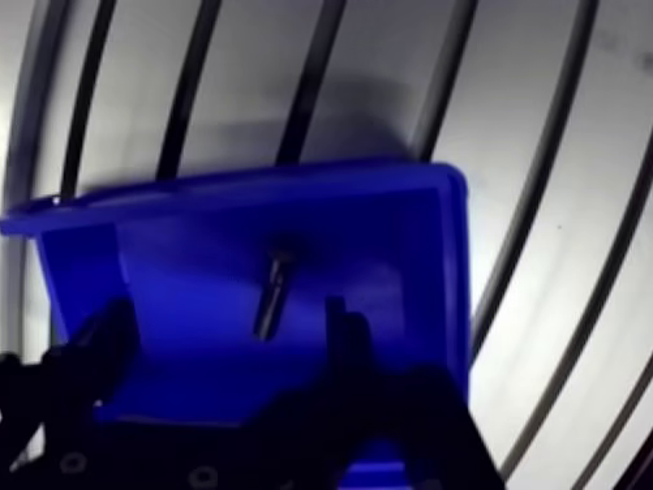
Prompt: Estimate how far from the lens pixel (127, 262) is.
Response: Approximately 217 millimeters

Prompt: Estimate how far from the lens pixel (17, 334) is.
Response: Approximately 237 millimeters

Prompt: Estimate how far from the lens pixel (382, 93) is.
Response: Approximately 190 millimeters

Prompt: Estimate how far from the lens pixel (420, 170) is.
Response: Approximately 127 millimeters

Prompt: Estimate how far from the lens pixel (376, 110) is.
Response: Approximately 192 millimeters

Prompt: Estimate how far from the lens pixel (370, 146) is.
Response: Approximately 196 millimeters

